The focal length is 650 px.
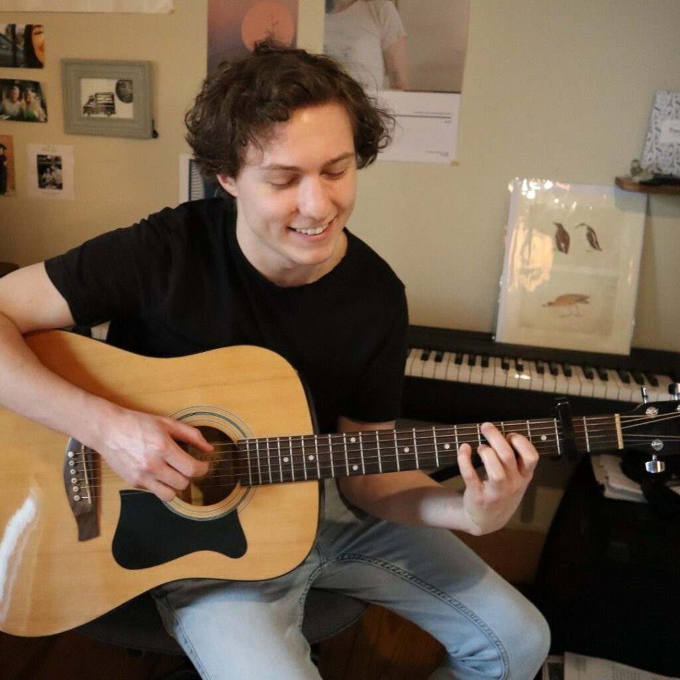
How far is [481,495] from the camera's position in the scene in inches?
38.9

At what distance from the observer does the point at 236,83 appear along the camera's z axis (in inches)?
41.2

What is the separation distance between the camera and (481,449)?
3.12 ft

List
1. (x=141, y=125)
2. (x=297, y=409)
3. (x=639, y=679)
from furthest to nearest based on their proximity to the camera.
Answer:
1. (x=141, y=125)
2. (x=639, y=679)
3. (x=297, y=409)

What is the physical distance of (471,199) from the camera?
5.91 ft

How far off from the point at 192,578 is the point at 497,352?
1.00 m

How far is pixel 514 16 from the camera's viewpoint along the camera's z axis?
5.40ft

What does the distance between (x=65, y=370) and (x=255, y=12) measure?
1.18 m

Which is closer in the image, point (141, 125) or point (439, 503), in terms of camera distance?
point (439, 503)

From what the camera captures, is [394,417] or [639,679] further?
[639,679]

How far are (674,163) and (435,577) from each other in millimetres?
1207

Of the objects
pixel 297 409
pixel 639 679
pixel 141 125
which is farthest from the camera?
pixel 141 125

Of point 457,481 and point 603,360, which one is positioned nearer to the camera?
point 603,360

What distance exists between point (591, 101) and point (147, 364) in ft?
4.29

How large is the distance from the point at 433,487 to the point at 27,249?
5.33 ft

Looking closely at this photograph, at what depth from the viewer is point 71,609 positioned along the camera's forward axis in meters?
1.04

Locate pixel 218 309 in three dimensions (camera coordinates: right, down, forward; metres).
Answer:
(-0.22, -0.06, 1.15)

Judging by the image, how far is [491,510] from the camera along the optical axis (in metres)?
1.01

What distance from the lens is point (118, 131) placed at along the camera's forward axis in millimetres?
1931

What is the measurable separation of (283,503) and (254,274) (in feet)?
1.32

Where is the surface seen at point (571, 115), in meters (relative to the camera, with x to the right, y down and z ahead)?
(0.60, -0.59, 1.69)

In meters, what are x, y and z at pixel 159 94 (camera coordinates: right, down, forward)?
(-0.53, -0.72, 1.91)

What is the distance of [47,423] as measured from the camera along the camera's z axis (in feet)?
3.45
